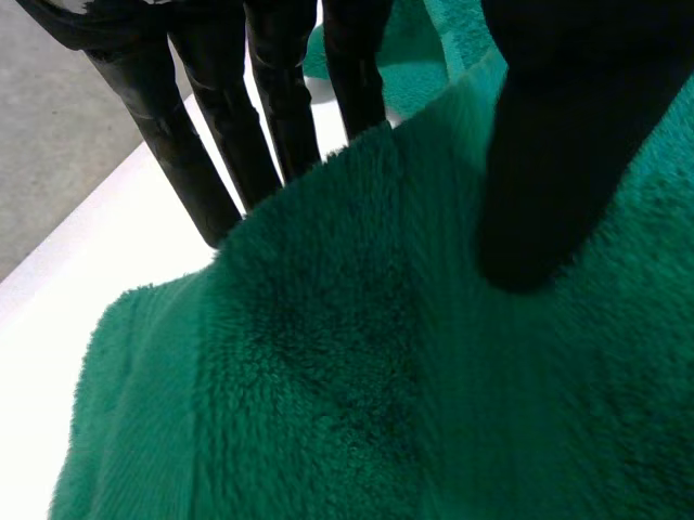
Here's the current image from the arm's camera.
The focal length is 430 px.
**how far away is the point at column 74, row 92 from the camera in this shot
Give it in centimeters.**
50.1 cm

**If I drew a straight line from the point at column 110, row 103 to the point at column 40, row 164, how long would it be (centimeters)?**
11.0 cm

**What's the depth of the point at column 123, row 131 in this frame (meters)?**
0.543 m

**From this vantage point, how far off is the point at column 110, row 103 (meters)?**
0.527 m

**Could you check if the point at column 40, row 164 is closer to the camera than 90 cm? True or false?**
true

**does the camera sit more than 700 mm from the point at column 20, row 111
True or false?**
false

